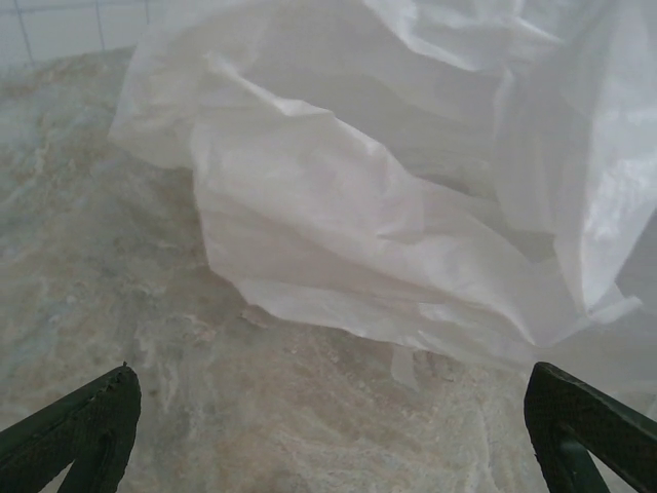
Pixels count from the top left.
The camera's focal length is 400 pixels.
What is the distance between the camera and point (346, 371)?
28.2 cm

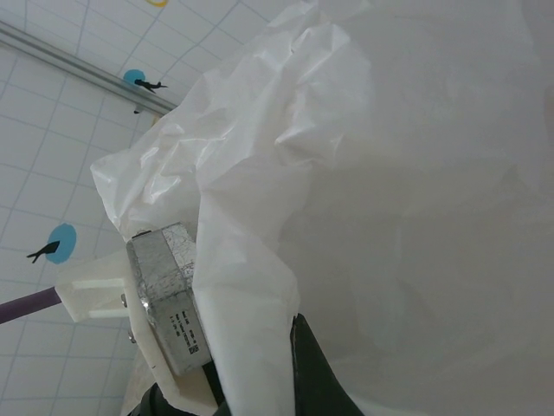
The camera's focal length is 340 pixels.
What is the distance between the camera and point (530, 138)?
23.7 cm

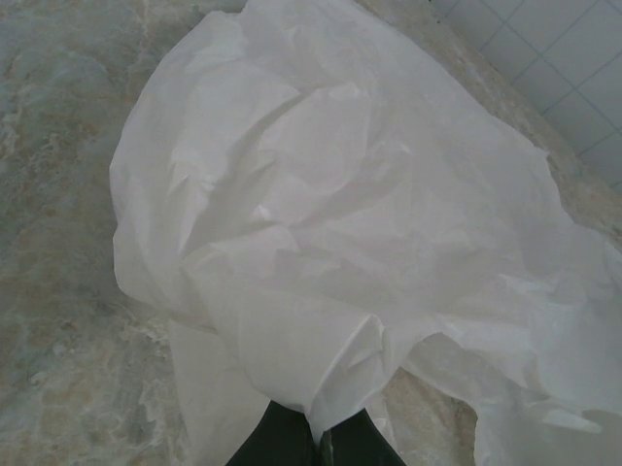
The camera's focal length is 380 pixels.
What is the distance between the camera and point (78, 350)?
20.6 cm

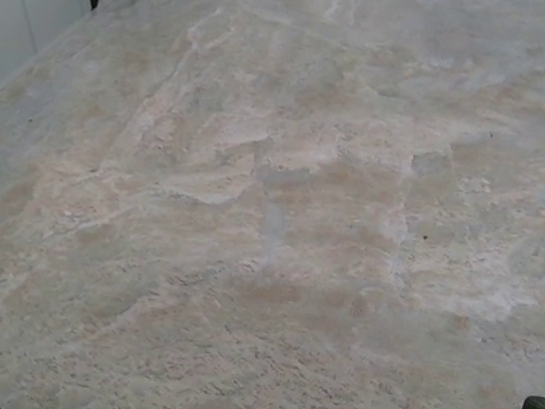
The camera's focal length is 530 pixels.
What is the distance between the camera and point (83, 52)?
33.3 cm

